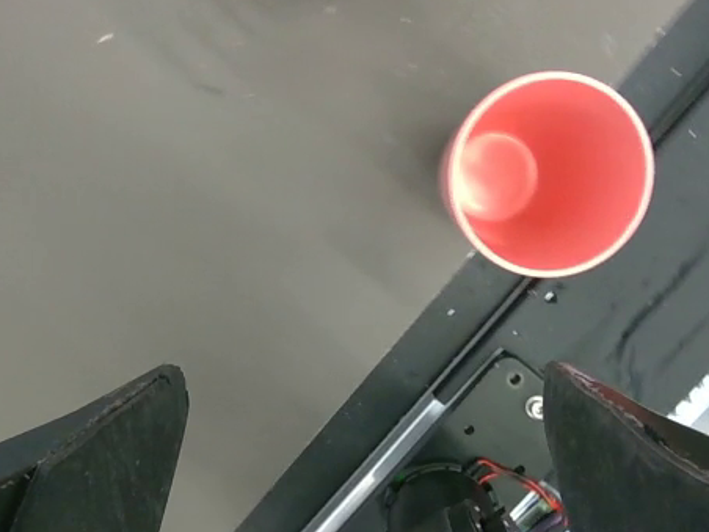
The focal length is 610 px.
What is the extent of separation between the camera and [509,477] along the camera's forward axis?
0.361 meters

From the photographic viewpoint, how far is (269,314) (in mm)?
352

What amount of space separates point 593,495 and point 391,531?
238mm

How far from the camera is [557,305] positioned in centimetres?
34.9

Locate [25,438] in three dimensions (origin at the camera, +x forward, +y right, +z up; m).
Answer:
(0.097, -0.053, -0.028)

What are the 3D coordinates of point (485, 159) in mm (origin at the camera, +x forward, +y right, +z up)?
(337, 71, 58)

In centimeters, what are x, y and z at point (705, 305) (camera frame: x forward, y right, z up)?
(34.5, 20.0, -2.2)

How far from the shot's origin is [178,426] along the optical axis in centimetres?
14.3

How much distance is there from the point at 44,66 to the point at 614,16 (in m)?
0.302

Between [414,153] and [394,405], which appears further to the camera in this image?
[394,405]

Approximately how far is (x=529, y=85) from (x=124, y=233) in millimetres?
229

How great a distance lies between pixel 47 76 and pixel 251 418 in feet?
0.720

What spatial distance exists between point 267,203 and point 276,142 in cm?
3.3

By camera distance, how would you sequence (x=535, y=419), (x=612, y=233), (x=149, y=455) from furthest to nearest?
1. (x=535, y=419)
2. (x=612, y=233)
3. (x=149, y=455)

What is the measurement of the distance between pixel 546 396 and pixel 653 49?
0.272 m

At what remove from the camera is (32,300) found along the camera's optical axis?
34.9 cm

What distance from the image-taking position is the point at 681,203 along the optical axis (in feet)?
1.113

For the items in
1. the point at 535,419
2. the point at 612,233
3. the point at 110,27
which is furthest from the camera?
the point at 535,419

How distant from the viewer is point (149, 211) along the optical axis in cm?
34.2

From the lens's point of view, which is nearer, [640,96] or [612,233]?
[612,233]

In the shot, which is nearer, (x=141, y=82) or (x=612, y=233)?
(x=612, y=233)

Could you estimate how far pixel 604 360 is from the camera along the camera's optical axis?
13.81 inches

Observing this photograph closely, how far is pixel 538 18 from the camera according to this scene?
12.89 inches
